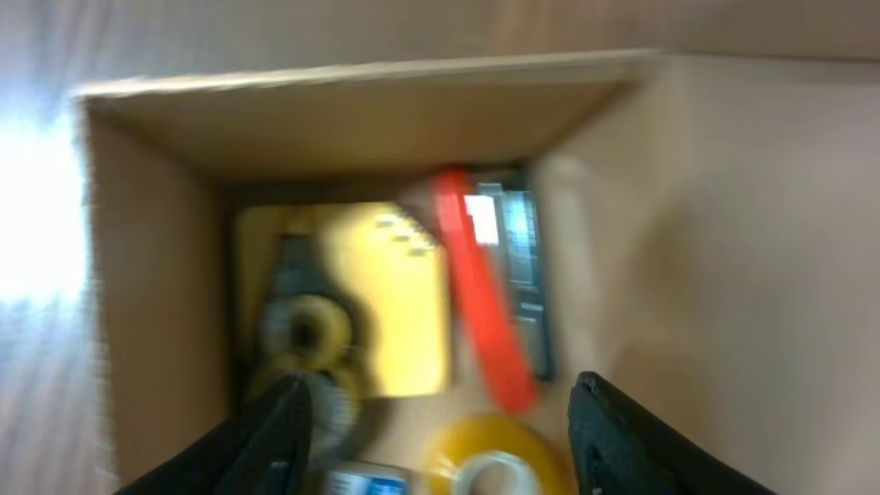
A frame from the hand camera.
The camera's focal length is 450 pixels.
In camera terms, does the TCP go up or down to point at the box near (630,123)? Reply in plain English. To line up on the box near (630,123), the camera view shows the gripper should go up.
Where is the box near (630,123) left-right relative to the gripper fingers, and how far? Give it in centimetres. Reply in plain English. In the left-right direction, the box near (630,123) is displaced from the claw by 5.6 centimetres right.
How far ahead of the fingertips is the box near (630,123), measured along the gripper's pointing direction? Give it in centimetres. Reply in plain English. The forward offset of the box near (630,123) from the gripper's fingertips along the tool axis is 6.0 centimetres.
